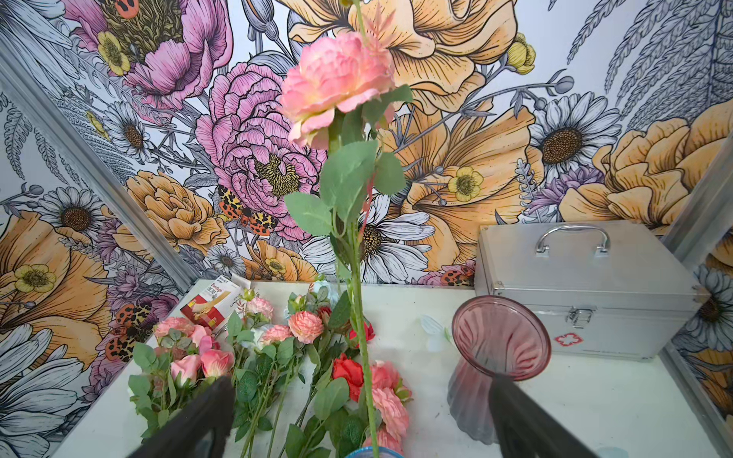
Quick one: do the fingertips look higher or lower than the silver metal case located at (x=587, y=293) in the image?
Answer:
lower
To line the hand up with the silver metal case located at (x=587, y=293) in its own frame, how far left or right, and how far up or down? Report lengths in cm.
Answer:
32.5 cm right, 14.1 cm down
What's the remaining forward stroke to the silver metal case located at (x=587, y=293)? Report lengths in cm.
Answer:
23.8 cm
